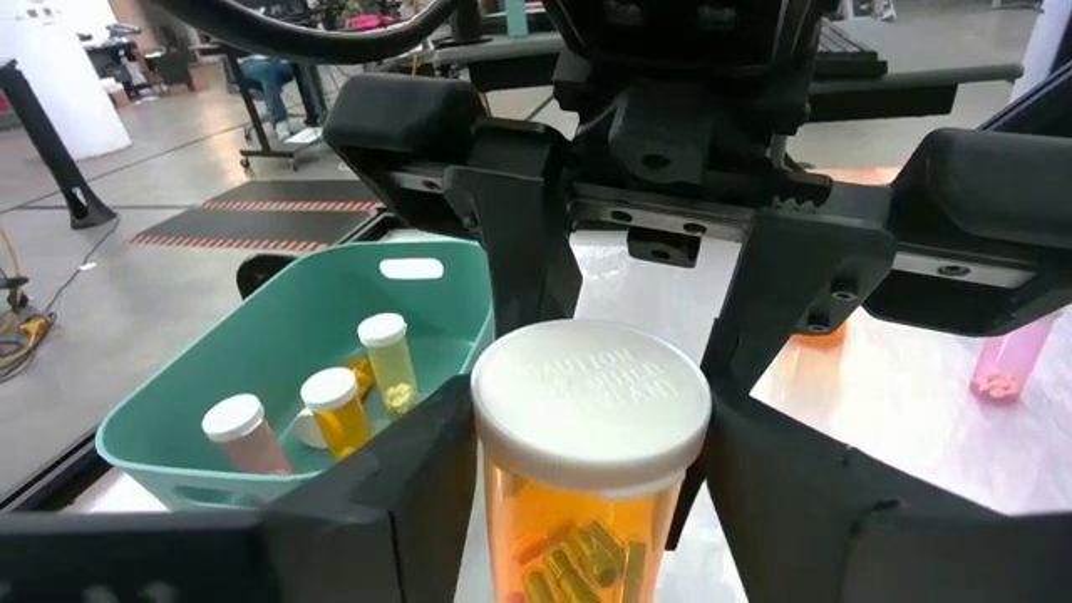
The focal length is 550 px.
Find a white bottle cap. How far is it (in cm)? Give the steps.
Location: (381, 329)
Edges: (357, 329), (406, 329)
Apparent size = 406 - 357 = 49 px
Actual size ≈ 2.8 cm
Depth = focal length · actual size / apparent size = 550 · 2.8 / 49 = 31.4 cm
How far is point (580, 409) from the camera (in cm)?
9.2
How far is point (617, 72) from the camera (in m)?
0.126
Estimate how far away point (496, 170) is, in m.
0.141
